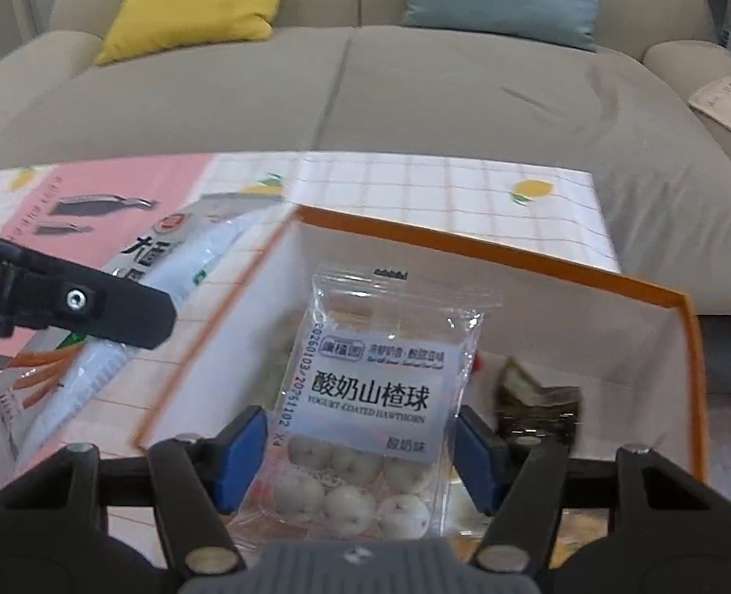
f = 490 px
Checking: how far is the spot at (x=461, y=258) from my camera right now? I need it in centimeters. about 34.1 centimeters
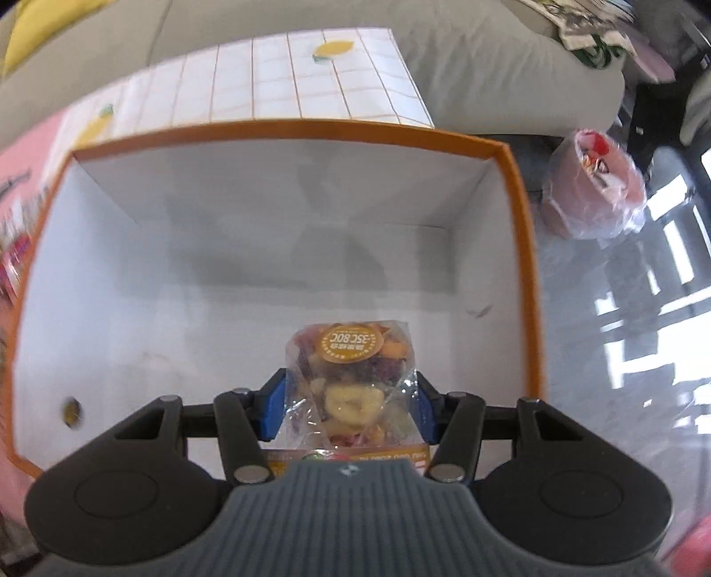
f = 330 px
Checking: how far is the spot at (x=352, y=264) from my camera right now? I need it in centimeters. about 25.9 centimeters
